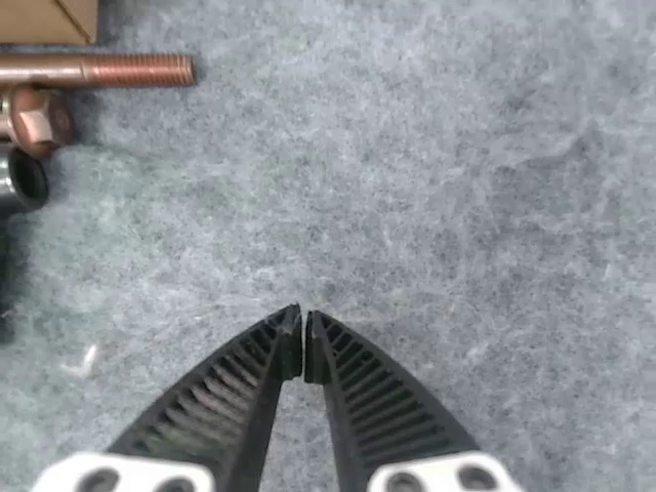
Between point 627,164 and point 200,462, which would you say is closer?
point 200,462

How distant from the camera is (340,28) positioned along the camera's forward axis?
148 mm

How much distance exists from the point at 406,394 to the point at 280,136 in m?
0.087

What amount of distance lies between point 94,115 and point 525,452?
165 mm

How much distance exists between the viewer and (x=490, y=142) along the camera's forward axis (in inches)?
5.73

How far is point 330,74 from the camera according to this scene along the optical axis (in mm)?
147

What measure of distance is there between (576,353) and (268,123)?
0.118 m

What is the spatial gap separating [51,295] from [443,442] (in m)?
0.117

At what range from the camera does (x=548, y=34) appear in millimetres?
150

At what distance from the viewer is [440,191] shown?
0.144 m

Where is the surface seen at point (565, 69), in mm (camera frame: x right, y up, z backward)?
(73, 57, -149)

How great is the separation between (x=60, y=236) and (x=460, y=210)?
0.121 m

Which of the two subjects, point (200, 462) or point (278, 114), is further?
point (278, 114)

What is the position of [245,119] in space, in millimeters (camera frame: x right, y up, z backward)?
(-29, 40, -144)

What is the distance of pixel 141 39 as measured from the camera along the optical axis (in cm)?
14.5

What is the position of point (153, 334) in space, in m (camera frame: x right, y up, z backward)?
(-0.054, -0.026, -0.137)

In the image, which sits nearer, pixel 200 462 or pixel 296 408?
pixel 200 462

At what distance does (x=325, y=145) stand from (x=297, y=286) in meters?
0.045

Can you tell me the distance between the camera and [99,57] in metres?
0.137

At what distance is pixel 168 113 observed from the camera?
0.144 meters

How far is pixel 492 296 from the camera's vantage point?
141 millimetres
